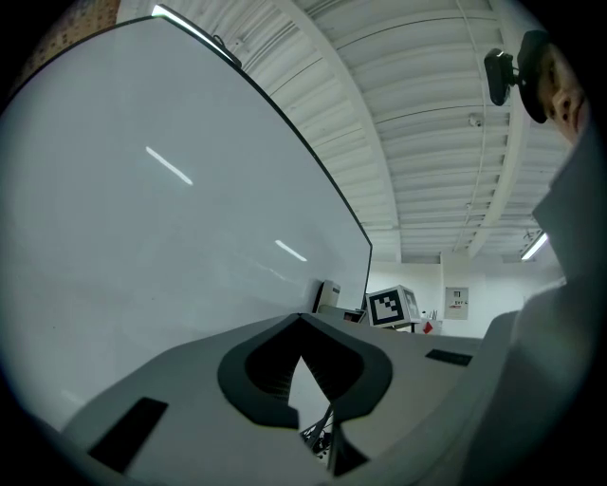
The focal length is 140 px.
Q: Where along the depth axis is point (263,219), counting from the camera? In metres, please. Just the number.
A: 0.28
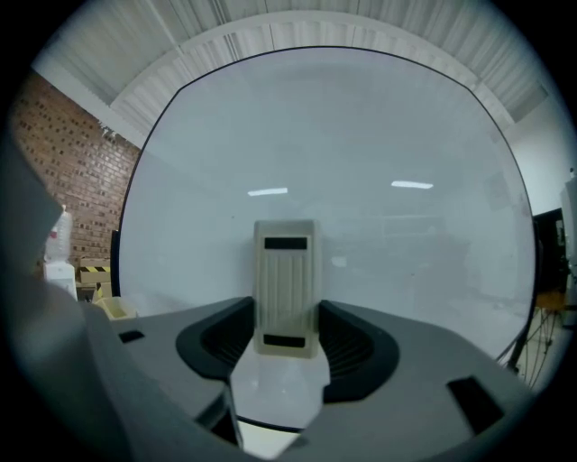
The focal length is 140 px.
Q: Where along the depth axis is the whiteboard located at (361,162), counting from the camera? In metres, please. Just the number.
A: 0.14
